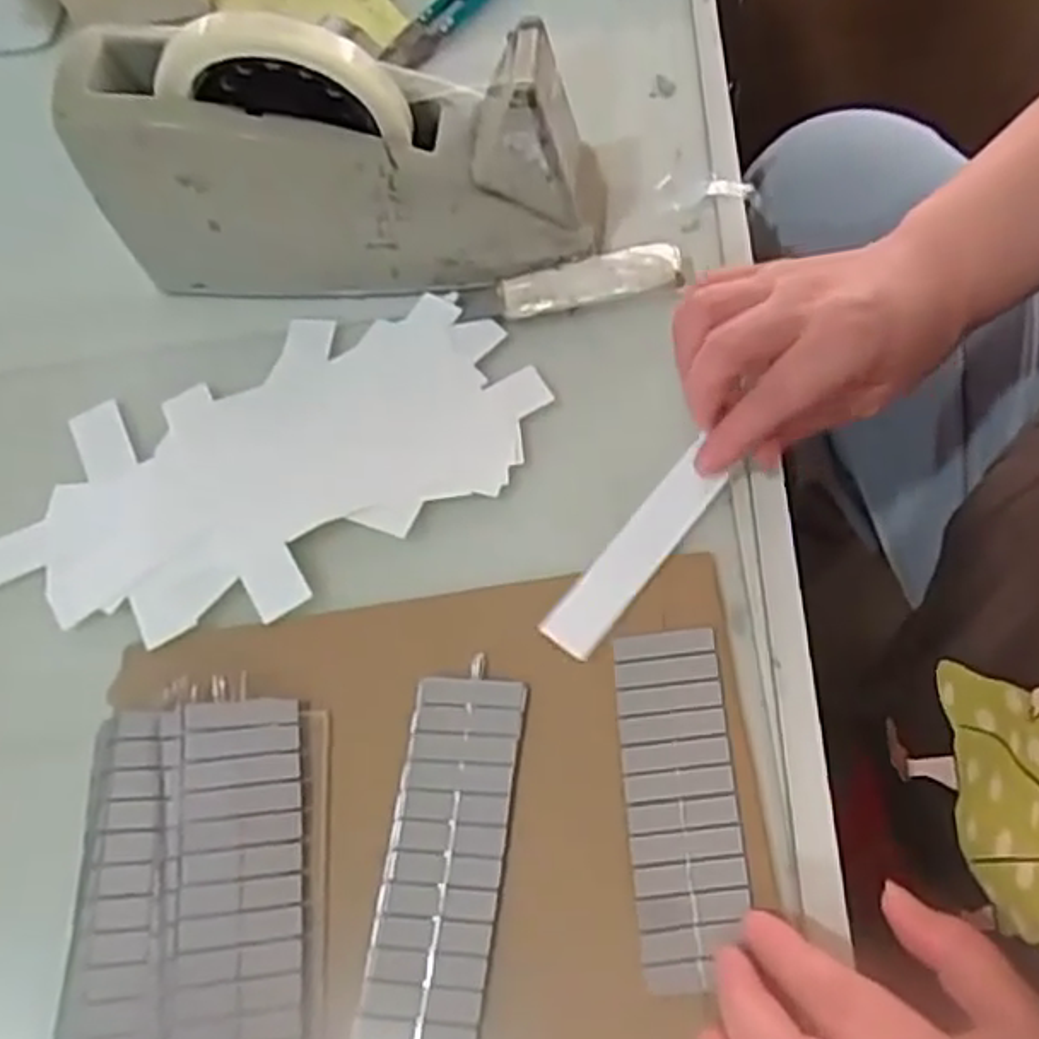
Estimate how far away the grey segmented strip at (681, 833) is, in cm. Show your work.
Edges: (661, 633), (700, 995)
Actual size ≈ 13.2 cm
Apparent size = √((700 − 661)² + (995 − 633)²) = 364 px
Focal length ≈ 1010 px
Depth = focal length × actual size / apparent size = 1010 × 13.2 / 364 = 36.6 cm
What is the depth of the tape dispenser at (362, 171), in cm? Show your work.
Edges: (67, 153), (594, 157)
Actual size ≈ 22.8 cm
Apparent size = √((594 − 67)² + (157 − 153)²) = 527 px
Depth = focal length × actual size / apparent size = 1010 × 22.8 / 527 = 43.7 cm
